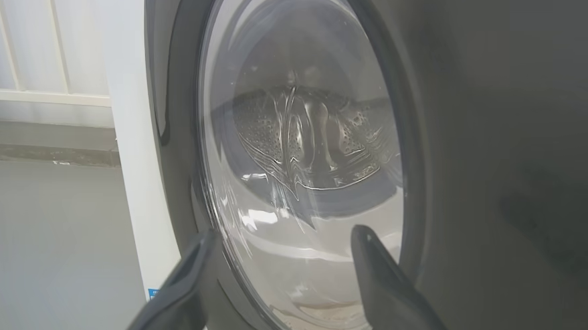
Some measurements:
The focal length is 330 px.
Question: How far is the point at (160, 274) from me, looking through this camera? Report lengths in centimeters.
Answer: about 56.3 cm

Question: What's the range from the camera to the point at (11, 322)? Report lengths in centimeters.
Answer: about 64.0 cm

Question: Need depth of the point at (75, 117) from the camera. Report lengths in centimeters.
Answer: about 122.7 cm

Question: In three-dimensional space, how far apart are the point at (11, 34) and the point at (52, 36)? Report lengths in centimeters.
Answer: about 13.8 cm

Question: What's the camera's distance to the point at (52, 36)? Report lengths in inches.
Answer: about 41.9 in

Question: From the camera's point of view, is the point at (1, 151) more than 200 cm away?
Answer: no

